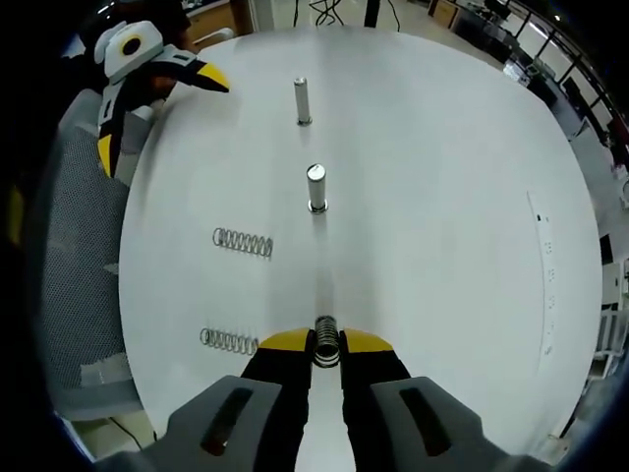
* **the spring seen at column 326, row 344 observed depth:** 106 millimeters
* **pixel column 429, row 246 distance from lens:** 170 millimeters
* **line length pixel column 369, row 298 to the spring seen at column 326, row 344:** 66 millimeters
* **far object pixel column 259, row 106 vs pixel column 391, row 403:** pixel column 259, row 106
